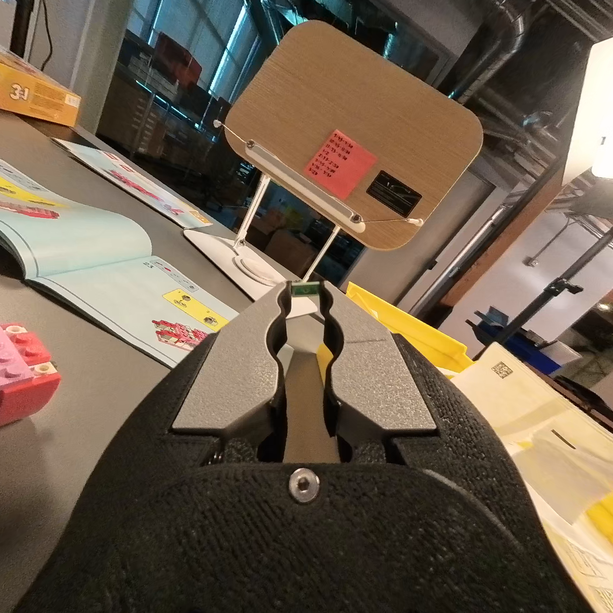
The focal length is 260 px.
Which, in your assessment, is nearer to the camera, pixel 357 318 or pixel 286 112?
pixel 357 318

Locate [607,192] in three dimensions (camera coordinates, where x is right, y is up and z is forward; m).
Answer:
(0.622, 0.235, 0.532)

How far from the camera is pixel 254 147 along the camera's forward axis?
14.50 inches

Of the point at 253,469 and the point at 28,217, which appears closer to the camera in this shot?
the point at 253,469

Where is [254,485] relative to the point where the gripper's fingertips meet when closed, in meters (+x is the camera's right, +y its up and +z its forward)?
(-0.010, -0.048, -0.103)

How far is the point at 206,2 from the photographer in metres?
3.56

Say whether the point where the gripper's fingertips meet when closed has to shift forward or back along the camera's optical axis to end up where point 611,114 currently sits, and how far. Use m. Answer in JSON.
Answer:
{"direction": "forward", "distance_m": 0.324}

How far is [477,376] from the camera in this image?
0.748 feet

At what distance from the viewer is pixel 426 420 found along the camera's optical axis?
0.216 feet

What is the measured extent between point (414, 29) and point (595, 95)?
2557 millimetres

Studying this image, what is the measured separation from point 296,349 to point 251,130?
1.107 feet

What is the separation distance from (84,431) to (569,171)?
0.84m

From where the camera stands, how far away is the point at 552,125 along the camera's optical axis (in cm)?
240.9

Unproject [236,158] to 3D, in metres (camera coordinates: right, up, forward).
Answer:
(-1.047, 2.215, 3.841)

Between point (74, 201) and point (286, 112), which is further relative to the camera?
point (286, 112)

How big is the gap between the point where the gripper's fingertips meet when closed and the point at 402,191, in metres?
0.29

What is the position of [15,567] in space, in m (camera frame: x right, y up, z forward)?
(-0.096, -0.086, 0.085)

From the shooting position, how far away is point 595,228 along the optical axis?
382.4 cm

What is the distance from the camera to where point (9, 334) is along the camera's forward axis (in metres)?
0.11

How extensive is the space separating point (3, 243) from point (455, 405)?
269 millimetres

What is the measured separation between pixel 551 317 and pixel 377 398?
6.06 metres

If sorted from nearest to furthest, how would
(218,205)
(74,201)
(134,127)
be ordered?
(74,201) < (134,127) < (218,205)

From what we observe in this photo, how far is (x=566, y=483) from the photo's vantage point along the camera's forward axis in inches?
6.58

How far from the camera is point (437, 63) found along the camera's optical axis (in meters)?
2.24

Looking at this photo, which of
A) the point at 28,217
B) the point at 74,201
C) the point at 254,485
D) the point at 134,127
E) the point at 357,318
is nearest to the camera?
the point at 254,485

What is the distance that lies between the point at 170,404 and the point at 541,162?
175.59 inches

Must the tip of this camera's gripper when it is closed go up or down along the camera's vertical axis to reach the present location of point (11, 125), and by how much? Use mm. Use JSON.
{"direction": "up", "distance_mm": 239}
